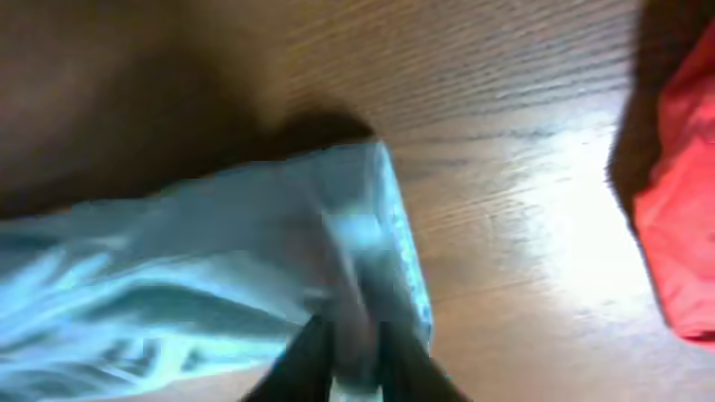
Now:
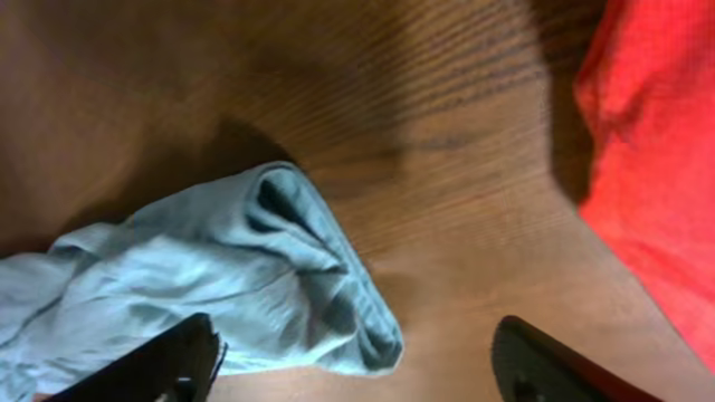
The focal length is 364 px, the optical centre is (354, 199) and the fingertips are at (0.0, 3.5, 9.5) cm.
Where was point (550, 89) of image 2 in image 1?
[630, 99]
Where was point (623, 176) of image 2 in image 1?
[689, 174]
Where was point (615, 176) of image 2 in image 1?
[679, 172]
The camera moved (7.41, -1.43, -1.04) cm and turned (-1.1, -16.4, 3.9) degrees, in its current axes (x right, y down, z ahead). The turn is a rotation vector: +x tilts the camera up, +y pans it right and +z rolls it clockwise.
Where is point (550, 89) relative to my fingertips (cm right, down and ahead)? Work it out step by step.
Same point in image 1: (630, 99)
Lens distortion: small
With the camera's turn undone = (630, 99) rotated by (1.1, 16.4, -3.9) degrees = (839, 27)
Parallax in x = 839 − 550 = 289 px
Pixels from centre = 839 − 354 = 485 px
Depth = (focal length × move right − pixels from centre × move ahead) / parallax = (364 × 7.41 − 485 × (-1.04)) / 289 = (2697.24 − (-504.4)) / 289 = 3201.64 / 289 = 11.1 cm
Right of the camera = (x − centre x) × depth / focal length = (550 − 354) × 11.1 / 364 = 6.0 cm
Down from the camera = (y − centre y) × depth / focal length = (89 − 199) × 11.1 / 364 = -3.4 cm
Offset = (right, down, depth) − fingertips = (6.0, -3.4, 11.1) − (0.0, 3.5, 9.5) = (6.0, -6.9, 1.6) cm
Is that point where the fingertips would close? no
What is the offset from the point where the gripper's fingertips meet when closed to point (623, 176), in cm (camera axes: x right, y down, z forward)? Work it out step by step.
Same point in image 1: (689, 174)
Lens distortion: small
With the camera's turn undone = (689, 174) rotated by (1.1, 16.4, -3.9) degrees = (957, 118)
Parallax in x = 957 − 623 = 334 px
Pixels from centre = 957 − 354 = 603 px
Depth = (focal length × move right − pixels from centre × move ahead) / parallax = (364 × 7.41 − 603 × (-1.04)) / 334 = (2697.24 − (-627.12)) / 334 = 3324.36 / 334 = 10.0 cm
Right of the camera = (x − centre x) × depth / focal length = (623 − 354) × 10.0 / 364 = 7.4 cm
Down from the camera = (y − centre y) × depth / focal length = (176 − 199) × 10.0 / 364 = -0.6 cm
Offset = (right, down, depth) − fingertips = (7.4, -0.6, 10.0) − (0.0, 3.5, 9.5) = (7.4, -4.1, 0.5) cm
Is that point where the fingertips would close? no
